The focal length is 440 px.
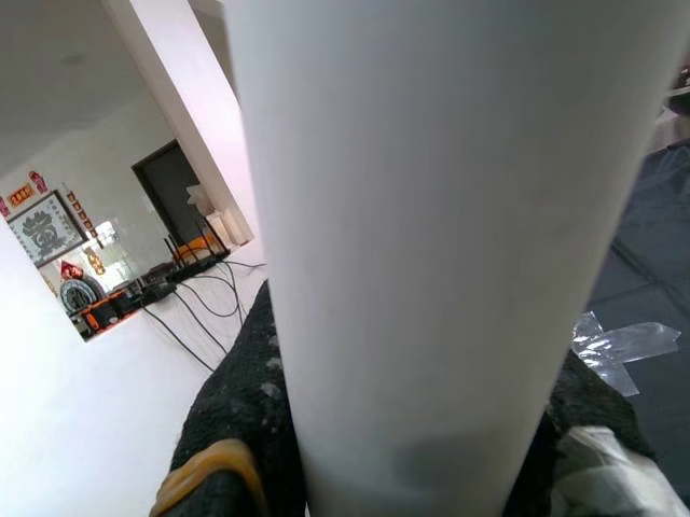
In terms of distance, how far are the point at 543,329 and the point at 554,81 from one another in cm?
2.9

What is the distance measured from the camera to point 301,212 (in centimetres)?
4.9

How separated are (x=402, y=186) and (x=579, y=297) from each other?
0.028 meters

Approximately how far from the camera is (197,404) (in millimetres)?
63

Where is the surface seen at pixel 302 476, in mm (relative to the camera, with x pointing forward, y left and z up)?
(66, 6, -34)

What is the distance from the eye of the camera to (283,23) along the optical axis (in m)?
0.041

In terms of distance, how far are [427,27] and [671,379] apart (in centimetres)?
44.3

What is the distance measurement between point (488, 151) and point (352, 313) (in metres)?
0.024

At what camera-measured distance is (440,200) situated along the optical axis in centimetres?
4.4

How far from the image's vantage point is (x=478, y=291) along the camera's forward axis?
49 mm

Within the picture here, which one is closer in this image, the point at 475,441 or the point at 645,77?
the point at 645,77

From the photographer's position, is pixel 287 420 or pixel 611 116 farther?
pixel 287 420

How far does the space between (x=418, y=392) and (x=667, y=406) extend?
39.1 centimetres

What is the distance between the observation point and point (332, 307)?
53mm

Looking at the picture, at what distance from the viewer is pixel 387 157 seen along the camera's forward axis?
43mm

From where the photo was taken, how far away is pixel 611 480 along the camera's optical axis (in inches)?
2.38

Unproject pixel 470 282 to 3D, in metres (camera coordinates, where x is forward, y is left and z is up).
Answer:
(0.048, -0.014, -0.003)

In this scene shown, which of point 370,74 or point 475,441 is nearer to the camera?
point 370,74

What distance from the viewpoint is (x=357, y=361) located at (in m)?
0.056

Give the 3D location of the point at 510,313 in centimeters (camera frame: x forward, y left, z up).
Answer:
(5.1, -1.9, -0.7)

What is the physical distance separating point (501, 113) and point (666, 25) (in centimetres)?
1.6
